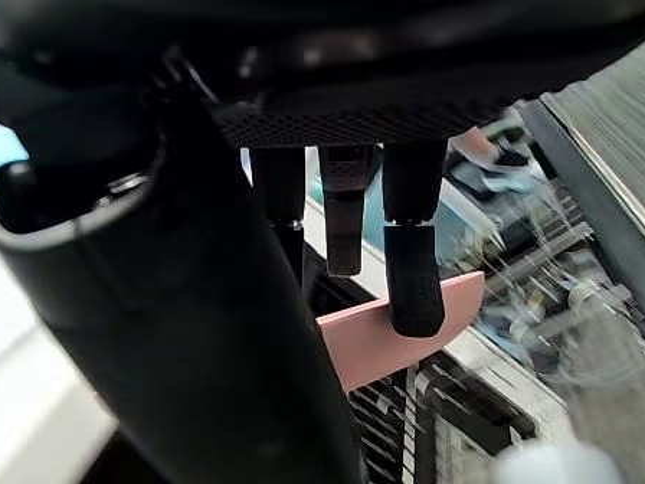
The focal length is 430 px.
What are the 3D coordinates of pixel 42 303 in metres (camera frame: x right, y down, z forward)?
(-0.033, 0.007, 0.049)

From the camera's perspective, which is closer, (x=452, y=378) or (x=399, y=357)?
(x=399, y=357)

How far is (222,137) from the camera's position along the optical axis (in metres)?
0.057

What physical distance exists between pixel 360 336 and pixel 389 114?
3.09 inches

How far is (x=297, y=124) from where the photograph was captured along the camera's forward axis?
0.255ft

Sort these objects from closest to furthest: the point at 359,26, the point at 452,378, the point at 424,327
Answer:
the point at 359,26
the point at 424,327
the point at 452,378

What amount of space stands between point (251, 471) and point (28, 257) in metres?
0.041

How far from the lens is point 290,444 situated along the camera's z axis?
60 mm

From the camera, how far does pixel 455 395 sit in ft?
2.007

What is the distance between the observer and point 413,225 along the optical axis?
13.2 cm

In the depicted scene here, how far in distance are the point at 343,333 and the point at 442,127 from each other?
0.074 meters

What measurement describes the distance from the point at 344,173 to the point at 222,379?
9.2cm

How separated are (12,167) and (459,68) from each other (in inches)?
2.14

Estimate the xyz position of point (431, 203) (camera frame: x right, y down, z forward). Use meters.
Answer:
(0.033, -0.011, 0.131)

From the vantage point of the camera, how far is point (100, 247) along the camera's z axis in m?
0.045

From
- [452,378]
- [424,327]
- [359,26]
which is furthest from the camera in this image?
[452,378]

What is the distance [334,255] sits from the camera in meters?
0.158

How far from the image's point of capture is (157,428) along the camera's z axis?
0.188 feet

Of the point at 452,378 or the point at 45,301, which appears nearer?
the point at 45,301

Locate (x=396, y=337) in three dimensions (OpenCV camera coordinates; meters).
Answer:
(0.025, 0.032, 0.142)

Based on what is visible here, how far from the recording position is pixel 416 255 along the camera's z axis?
0.132 m

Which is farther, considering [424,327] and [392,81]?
[424,327]

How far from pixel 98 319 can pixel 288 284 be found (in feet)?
0.080
